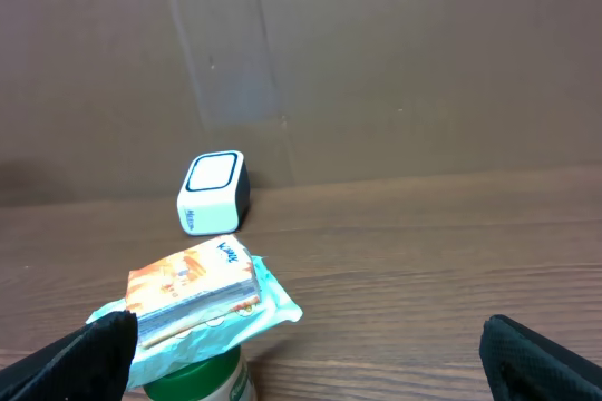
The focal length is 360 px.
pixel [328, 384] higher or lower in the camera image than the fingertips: Lower.
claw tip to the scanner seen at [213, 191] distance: 44.7 centimeters.
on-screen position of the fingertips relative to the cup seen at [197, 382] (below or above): Above.
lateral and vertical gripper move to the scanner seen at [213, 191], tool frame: 14.1 centimeters to the left, 13.3 centimeters down.
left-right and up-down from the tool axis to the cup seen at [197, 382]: 6.7 centimeters to the left, 11.7 centimeters down.
